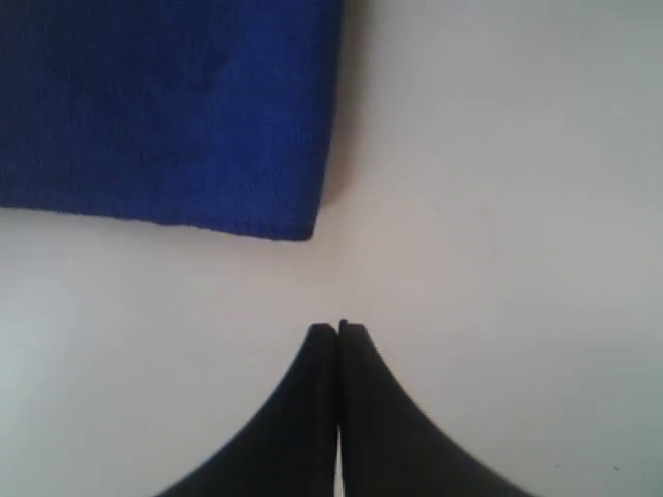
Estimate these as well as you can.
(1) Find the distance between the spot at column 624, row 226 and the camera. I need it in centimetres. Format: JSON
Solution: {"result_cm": 20.3}
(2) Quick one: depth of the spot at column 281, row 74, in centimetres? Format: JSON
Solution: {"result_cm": 17.7}
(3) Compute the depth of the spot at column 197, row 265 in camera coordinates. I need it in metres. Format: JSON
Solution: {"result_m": 0.212}
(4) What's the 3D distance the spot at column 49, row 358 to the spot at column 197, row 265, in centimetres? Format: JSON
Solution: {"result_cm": 8.1}
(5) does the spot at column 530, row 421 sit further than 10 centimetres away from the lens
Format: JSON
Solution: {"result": true}
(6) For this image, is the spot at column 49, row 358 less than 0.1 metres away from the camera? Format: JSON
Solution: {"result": false}
